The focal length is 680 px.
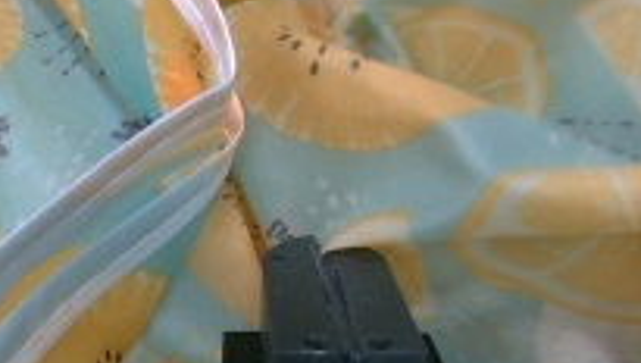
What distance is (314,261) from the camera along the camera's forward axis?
10.2 centimetres

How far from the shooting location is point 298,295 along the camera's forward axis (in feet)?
0.29

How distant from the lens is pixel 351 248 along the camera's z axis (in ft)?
0.36

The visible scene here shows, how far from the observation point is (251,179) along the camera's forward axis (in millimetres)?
119

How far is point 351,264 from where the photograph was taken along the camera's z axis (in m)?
0.10

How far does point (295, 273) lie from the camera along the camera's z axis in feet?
0.31

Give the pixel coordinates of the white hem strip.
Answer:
(67, 251)
